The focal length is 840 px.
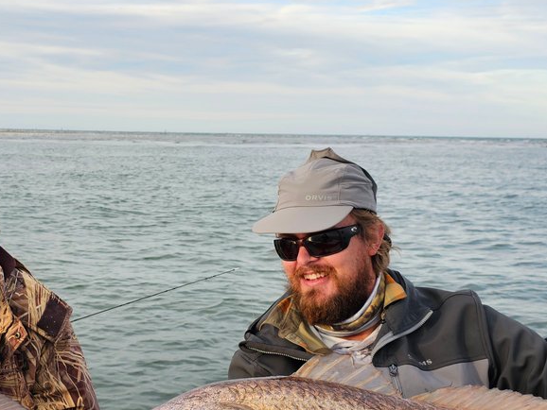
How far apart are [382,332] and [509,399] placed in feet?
1.99

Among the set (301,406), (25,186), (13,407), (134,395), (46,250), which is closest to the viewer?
(301,406)

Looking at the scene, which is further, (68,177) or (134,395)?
(68,177)

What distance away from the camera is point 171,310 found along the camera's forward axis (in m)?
11.7

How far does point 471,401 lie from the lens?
108 inches

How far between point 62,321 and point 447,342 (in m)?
1.55

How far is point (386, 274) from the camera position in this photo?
3514 millimetres

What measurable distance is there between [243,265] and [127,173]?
27286 millimetres

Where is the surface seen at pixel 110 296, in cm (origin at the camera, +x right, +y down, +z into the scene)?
(-248, 140, 1258)

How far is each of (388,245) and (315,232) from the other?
1.60 ft

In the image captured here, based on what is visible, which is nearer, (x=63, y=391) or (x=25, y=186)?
(x=63, y=391)

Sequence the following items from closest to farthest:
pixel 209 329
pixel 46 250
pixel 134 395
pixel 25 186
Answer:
pixel 134 395 → pixel 209 329 → pixel 46 250 → pixel 25 186

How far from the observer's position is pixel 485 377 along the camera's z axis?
10.6ft

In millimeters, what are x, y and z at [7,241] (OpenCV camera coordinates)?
(-5870, 809, 17940)

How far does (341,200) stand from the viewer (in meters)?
3.39

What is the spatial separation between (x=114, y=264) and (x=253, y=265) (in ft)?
8.62

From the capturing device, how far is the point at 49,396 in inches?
135

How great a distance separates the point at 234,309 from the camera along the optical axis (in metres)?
12.0

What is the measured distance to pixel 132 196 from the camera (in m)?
29.2

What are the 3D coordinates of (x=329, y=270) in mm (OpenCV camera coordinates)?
(211, 259, 3362)

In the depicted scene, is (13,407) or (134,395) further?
(134,395)

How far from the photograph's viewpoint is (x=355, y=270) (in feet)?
11.1

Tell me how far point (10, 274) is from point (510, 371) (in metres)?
2.05
